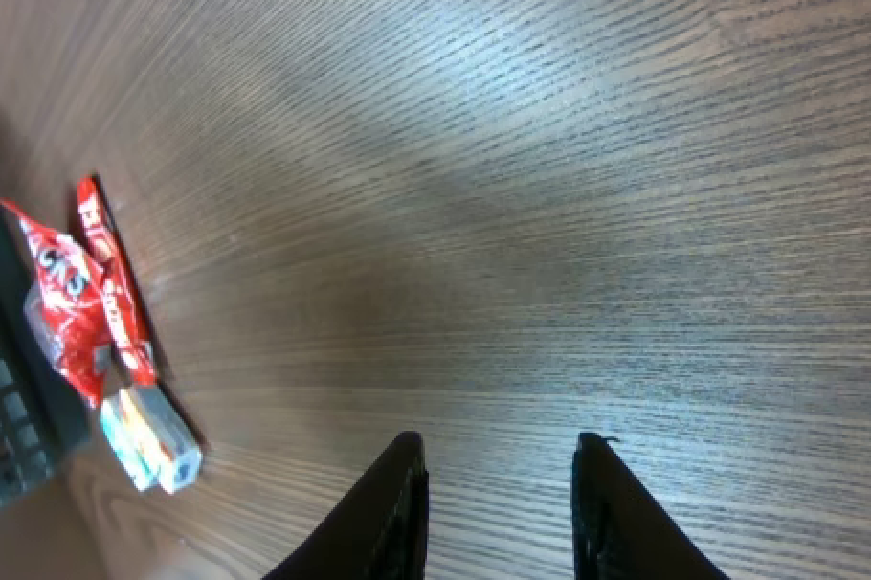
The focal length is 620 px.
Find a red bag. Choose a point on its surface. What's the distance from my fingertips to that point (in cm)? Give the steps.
Where the fingertips would meet: pixel (498, 462), depth ≈ 9.5 cm
Red bag: pixel (125, 314), depth ≈ 43.7 cm
Forward = object depth − fingertip depth = 43.7 − 9.5 = 34.2 cm
Right of the fingertips ≈ -26.5 cm
Down from the fingertips ≈ 2.2 cm
Total distance = √(forward² + right² + down²) = √(34.2² + (-26.5)² + 2.2²) = 43.3 cm
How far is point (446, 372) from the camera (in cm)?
24.6
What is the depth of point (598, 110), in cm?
17.0
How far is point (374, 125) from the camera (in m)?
0.230
